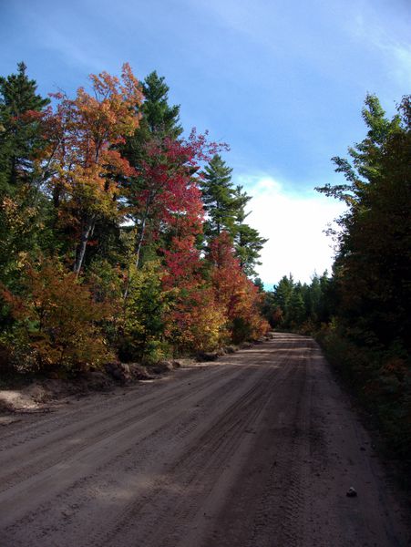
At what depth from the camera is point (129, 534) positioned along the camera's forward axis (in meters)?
2.99

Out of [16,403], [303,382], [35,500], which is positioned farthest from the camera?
[303,382]

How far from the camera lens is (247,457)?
486cm

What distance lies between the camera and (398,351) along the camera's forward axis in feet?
29.6

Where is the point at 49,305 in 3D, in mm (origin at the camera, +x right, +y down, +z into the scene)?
(-4185, 869, 8930)

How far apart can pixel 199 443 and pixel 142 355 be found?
27.5ft

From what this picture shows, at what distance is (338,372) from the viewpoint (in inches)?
551

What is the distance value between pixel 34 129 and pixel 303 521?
28258 millimetres

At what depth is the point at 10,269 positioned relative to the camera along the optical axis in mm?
9305

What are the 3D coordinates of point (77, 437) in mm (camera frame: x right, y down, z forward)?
(-2069, 2652, 5391)

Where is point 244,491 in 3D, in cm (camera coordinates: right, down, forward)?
(45, 252, 384)

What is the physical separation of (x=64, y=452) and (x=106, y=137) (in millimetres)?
13816

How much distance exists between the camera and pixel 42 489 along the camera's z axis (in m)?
3.71

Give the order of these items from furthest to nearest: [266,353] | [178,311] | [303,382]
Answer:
[266,353], [178,311], [303,382]

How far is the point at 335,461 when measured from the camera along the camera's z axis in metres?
4.83

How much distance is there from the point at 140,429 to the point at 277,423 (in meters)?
2.66

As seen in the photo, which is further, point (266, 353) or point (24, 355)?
point (266, 353)

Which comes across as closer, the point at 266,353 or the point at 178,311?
the point at 178,311

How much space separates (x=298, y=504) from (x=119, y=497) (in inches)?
76.3

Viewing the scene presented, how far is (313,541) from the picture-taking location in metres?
2.98

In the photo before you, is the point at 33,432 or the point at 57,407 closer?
the point at 33,432

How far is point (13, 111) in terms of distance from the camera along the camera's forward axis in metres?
25.5

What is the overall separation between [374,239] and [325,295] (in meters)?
20.6
